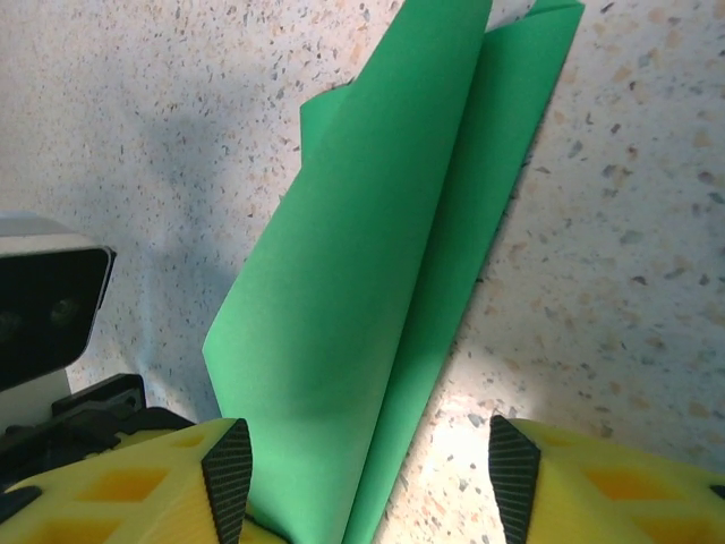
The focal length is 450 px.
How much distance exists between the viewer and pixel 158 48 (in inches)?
8.11

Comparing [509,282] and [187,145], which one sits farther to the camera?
[187,145]

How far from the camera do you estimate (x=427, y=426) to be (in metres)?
0.12

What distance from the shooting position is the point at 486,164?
0.10 m

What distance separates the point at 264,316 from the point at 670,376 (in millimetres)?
80

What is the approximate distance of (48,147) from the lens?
0.34 meters

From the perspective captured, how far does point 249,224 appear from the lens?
0.17 metres

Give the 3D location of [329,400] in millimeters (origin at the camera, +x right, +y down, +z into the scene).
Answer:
(-8, 29, 104)

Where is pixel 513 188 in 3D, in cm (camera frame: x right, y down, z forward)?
(3.3, -1.9, 9.8)

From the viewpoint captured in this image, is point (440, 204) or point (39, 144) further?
point (39, 144)

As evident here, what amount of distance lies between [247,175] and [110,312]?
16.9cm

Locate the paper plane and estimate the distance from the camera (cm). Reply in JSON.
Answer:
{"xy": [385, 283], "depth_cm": 10.0}

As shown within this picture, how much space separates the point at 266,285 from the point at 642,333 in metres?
0.07

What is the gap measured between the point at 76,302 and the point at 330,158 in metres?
0.09

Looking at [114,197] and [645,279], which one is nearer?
[645,279]

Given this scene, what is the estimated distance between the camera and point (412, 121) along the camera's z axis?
89mm

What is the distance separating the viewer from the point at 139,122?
0.739 feet

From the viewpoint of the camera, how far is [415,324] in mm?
114
